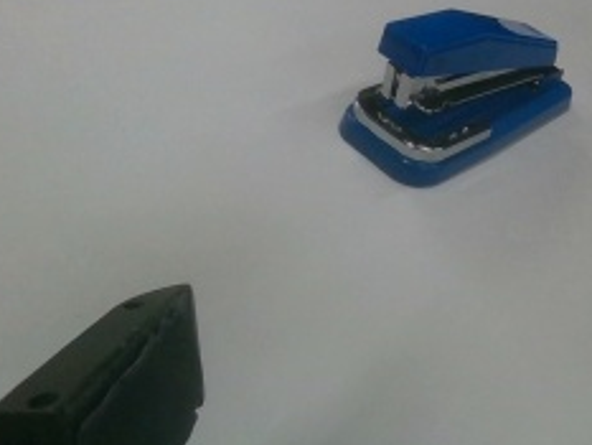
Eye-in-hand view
Looking at this picture, how long is the blue stapler at x=473, y=90? Give it in mm. Leave out the unit. 107
How wide must the gripper open to fit around the blue stapler at x=473, y=90? Give it in mm. Leave out the unit. 69
Depth of the blue stapler at x=473, y=90 from the viewer? Give it in mm. Leave out the unit. 253
